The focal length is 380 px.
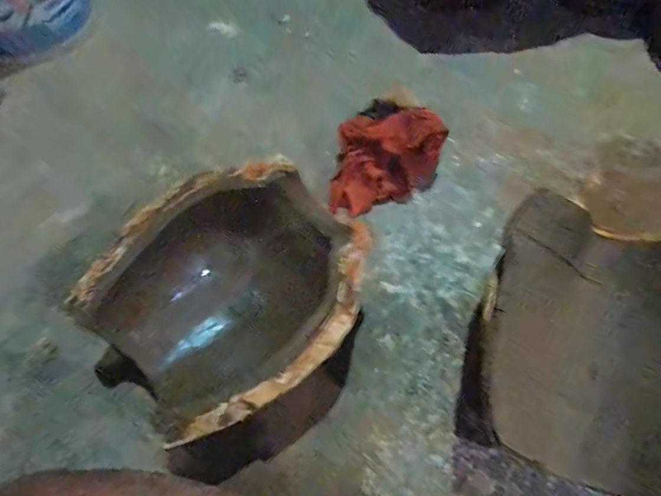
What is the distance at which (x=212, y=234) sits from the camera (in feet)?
1.790

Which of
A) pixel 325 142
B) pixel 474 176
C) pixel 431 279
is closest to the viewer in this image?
pixel 431 279

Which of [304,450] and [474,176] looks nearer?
[304,450]

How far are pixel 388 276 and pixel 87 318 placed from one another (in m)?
0.427

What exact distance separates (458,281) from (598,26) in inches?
28.58

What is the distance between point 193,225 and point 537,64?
76.2 centimetres

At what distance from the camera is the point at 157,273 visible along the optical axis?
0.523m

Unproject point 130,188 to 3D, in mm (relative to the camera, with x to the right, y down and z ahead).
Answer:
(-481, -144, 914)

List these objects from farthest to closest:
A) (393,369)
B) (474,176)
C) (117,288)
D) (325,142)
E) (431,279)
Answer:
(325,142), (474,176), (431,279), (393,369), (117,288)

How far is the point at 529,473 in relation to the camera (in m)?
0.504

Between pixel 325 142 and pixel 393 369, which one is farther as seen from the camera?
pixel 325 142

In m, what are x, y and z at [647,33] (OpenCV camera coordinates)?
(0.708, -0.480, 0.849)

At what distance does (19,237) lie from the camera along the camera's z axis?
26.96 inches

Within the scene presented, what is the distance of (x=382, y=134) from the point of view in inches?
24.17

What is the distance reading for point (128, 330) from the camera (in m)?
0.517

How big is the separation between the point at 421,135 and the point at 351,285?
28.9 cm

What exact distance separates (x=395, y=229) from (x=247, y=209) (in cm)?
25.2

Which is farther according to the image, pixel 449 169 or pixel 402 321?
pixel 449 169

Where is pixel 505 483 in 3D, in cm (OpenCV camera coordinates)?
(23.0, 31.0, 49.9)

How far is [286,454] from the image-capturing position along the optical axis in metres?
0.511

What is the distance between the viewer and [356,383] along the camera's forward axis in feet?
1.813

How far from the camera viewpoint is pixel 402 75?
2.714 ft

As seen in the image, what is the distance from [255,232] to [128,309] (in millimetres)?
200
